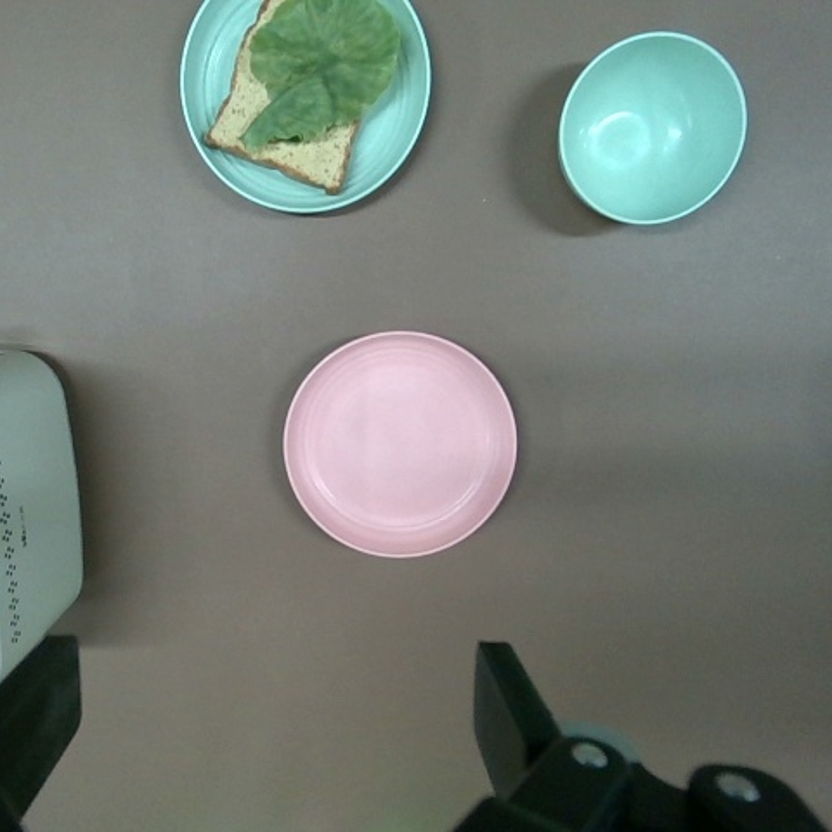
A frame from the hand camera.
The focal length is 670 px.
How wide should I open the fingers to get around the pale pink plate?
8.0 in

